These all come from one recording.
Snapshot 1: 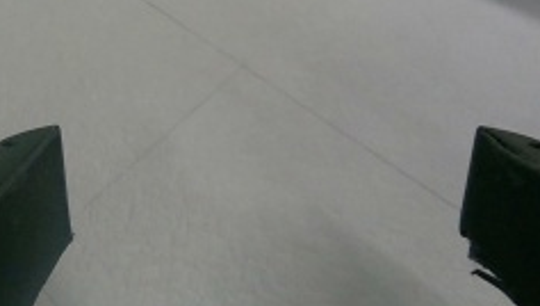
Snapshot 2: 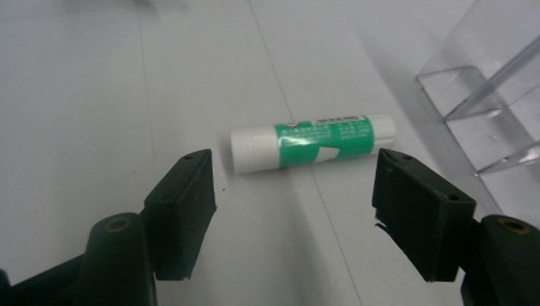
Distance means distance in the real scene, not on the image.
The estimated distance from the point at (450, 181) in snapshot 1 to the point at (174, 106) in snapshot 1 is 8.7 centimetres.
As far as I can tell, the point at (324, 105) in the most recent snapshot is 19.5 centimetres from the camera.
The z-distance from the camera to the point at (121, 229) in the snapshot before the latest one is 13.9 centimetres.
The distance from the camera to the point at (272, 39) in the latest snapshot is 22.0 centimetres.
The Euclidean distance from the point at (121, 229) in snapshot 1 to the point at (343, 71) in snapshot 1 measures 8.7 centimetres.
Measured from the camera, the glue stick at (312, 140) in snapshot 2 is 15.5 centimetres away.
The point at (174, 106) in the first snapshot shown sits 16.1 centimetres from the camera.
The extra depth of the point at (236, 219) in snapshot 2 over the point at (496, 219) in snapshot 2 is 9.1 centimetres.
